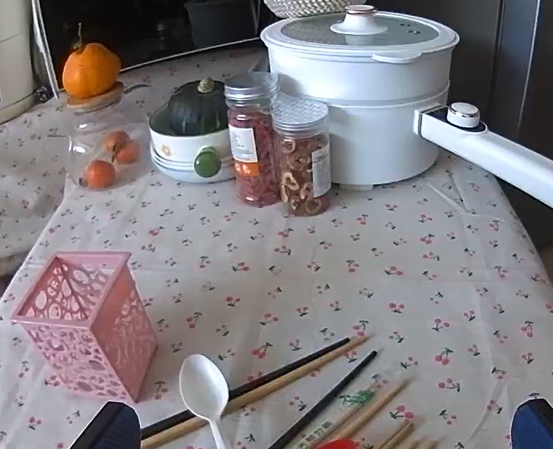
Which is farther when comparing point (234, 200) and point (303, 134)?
point (234, 200)

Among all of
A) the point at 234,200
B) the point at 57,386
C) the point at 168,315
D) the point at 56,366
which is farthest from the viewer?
the point at 234,200

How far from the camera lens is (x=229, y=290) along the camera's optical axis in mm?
418

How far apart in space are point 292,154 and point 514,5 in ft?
1.33

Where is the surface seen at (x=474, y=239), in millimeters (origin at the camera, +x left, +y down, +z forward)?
(-209, 13, 441)

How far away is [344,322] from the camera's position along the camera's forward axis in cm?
37.4

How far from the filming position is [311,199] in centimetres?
48.7

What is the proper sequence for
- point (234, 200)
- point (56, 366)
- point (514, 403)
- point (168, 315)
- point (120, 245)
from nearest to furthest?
point (514, 403)
point (56, 366)
point (168, 315)
point (120, 245)
point (234, 200)

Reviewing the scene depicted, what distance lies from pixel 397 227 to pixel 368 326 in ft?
0.46

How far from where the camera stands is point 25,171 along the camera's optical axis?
0.69 meters

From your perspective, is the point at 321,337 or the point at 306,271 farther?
the point at 306,271

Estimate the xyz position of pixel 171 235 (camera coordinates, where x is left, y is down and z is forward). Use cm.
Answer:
(11.7, 1.0, 49.3)

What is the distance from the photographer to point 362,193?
0.52 metres

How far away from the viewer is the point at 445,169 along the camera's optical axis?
1.812 feet

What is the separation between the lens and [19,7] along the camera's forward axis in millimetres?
605

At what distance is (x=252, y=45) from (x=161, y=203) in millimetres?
361

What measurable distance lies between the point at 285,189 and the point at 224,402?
254mm

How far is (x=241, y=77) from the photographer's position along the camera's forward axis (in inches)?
18.31

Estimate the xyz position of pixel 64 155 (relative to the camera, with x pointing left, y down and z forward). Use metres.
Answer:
(0.369, -0.127, 0.711)

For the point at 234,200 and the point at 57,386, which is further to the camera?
the point at 234,200

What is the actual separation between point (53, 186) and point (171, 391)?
0.53 metres

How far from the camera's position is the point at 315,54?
0.43 metres

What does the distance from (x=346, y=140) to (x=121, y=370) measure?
1.059 feet
